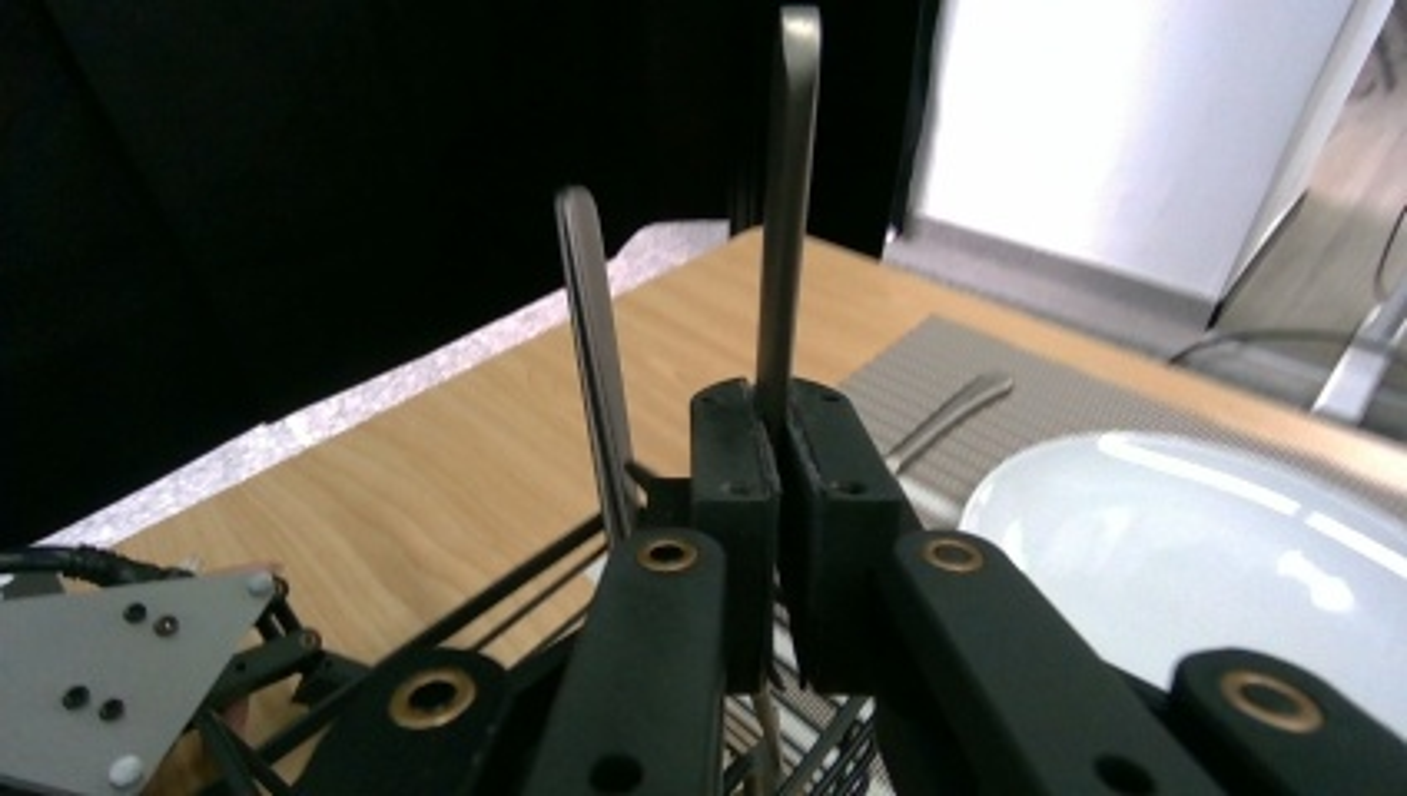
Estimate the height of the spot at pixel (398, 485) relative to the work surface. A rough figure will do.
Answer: 0 centimetres
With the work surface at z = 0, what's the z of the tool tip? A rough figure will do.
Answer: 18 centimetres
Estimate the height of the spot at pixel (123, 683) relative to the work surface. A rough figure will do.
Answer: 11 centimetres
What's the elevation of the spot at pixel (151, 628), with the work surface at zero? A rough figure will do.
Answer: 11 centimetres
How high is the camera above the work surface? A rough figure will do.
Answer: 25 centimetres
